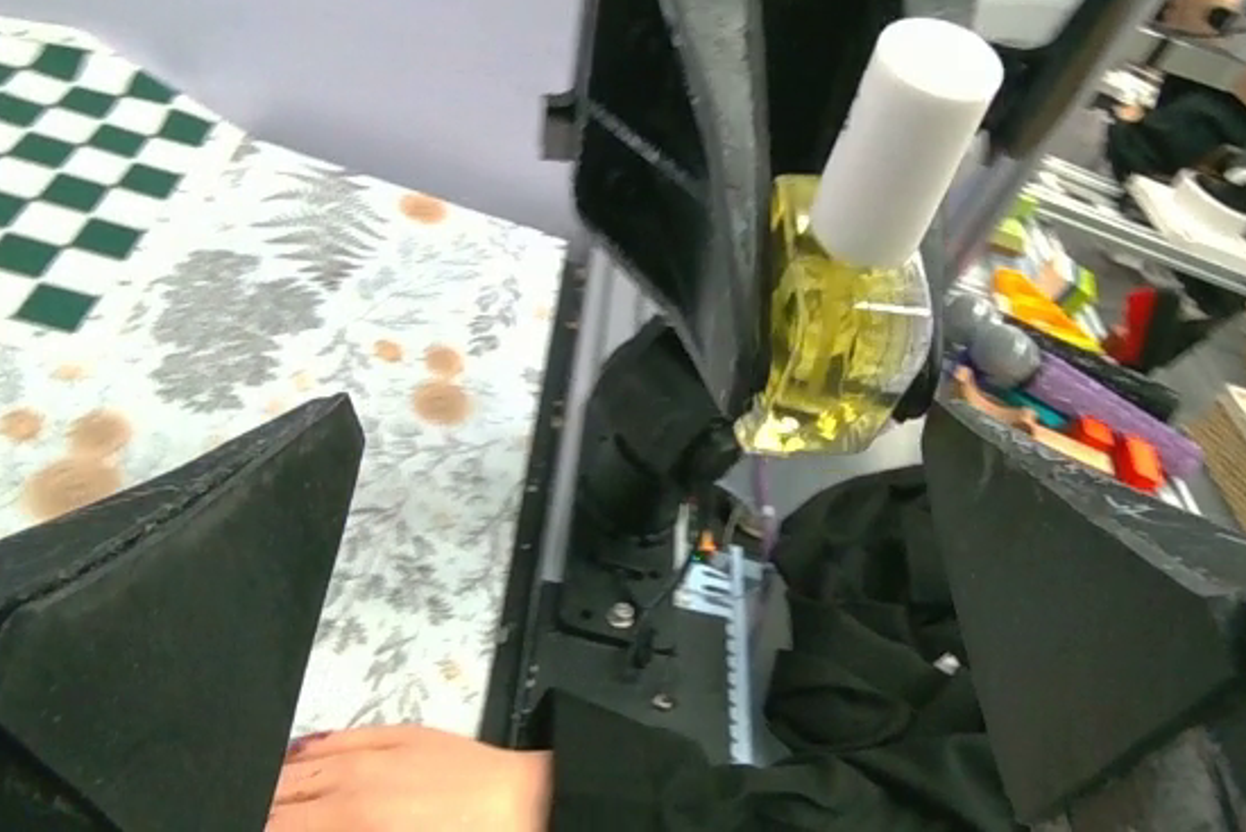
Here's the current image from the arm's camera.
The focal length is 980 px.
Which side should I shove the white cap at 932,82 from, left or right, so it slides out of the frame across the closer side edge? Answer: left
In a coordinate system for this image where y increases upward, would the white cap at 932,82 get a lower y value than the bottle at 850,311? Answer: no
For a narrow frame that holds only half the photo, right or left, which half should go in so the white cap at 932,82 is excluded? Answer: left
